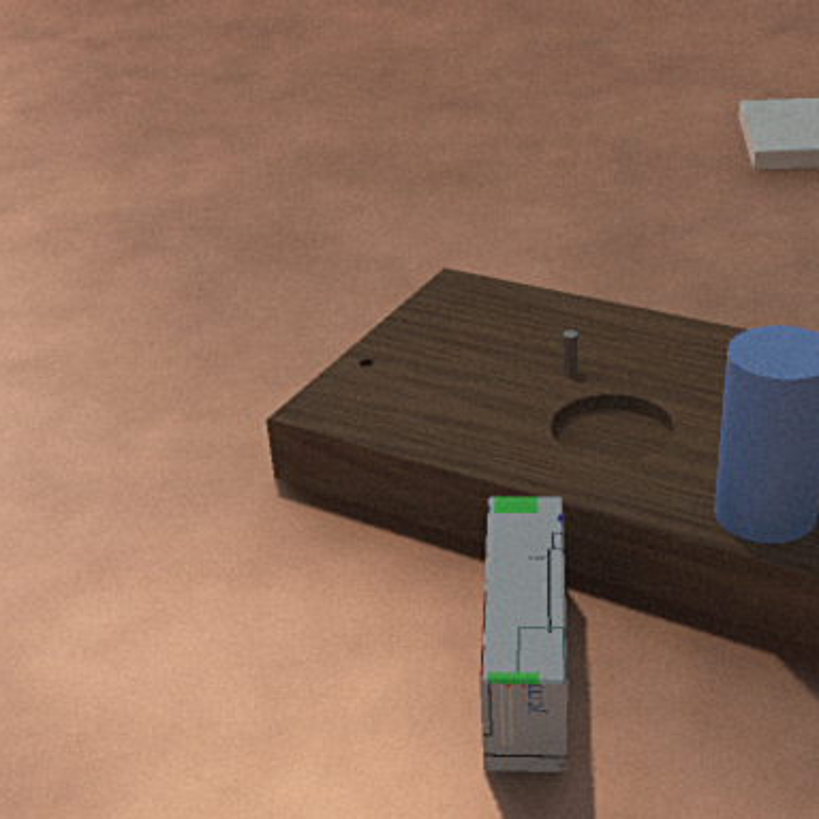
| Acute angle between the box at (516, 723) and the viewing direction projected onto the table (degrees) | 7 |
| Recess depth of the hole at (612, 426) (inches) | 0.2 |
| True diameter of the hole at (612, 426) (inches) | 1.4 |
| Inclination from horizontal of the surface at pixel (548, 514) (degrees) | 1 |
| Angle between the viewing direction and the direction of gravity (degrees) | 58 |
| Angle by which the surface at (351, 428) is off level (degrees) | 1 |
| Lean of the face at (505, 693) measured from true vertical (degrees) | 1 |
